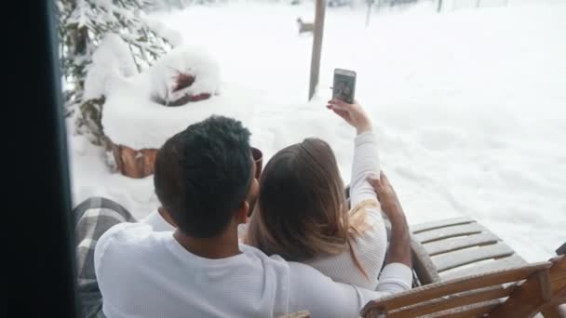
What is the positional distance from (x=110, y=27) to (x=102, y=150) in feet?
2.52

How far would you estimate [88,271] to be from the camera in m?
1.29

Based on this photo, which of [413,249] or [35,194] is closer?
[35,194]

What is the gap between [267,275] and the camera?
85 centimetres

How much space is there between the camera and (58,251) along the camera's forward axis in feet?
1.07

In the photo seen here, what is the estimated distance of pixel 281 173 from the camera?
3.03ft

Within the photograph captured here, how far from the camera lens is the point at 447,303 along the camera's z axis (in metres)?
0.93

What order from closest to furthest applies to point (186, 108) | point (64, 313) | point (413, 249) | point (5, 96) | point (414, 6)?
point (5, 96) → point (64, 313) → point (413, 249) → point (186, 108) → point (414, 6)

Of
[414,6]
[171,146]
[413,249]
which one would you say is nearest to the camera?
[171,146]

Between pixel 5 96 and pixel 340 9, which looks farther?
pixel 340 9

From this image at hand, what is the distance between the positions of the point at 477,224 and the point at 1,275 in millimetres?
1742

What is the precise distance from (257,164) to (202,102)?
161 cm

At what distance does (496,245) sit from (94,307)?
1326mm

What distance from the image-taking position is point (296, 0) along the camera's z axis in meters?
5.86

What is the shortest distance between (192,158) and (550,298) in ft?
2.50

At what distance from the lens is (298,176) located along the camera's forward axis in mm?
923

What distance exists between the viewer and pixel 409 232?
3.75ft

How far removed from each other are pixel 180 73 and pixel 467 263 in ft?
6.04

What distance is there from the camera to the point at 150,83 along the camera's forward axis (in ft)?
9.09

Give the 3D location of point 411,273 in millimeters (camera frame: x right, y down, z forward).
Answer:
(294, 262, 1058)

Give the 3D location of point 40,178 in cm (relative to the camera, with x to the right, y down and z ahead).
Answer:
(-16, 1, 30)

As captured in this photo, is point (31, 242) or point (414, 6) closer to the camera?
point (31, 242)

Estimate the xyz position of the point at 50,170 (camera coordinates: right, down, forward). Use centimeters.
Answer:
(-15, 1, 31)
